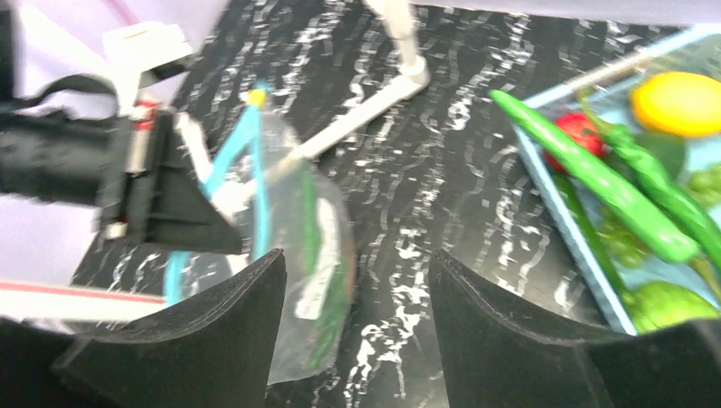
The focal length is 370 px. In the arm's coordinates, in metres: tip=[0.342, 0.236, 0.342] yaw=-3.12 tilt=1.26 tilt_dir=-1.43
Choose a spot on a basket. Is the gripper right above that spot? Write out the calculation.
Basket: at (687, 53)
Going straight down, the gripper lands at: (453, 315)
Offset right in the picture ≈ 0.267 m
Offset up in the picture ≈ 0.241 m
Picture right, in the arm's axes = (cos(yaw), sin(yaw)) = (cos(-3.12), sin(-3.12)) = (-1.000, -0.022)
Picture up, in the arm's axes = (-sin(yaw), cos(yaw)) = (0.022, -1.000)
Move = offset right × picture right + offset up × picture up = 0.267 × (-1.000, -0.022) + 0.241 × (0.022, -1.000) = (-0.262, -0.247) m
New position = tip + move = (0.342, 0.236) + (-0.262, -0.247) = (0.080, -0.011) m
Distance to move = √((-0.262)² + (-0.247)²) = 0.360 m
Lined up (within 0.02 m)? 0.360 ≥ 0.02, so no
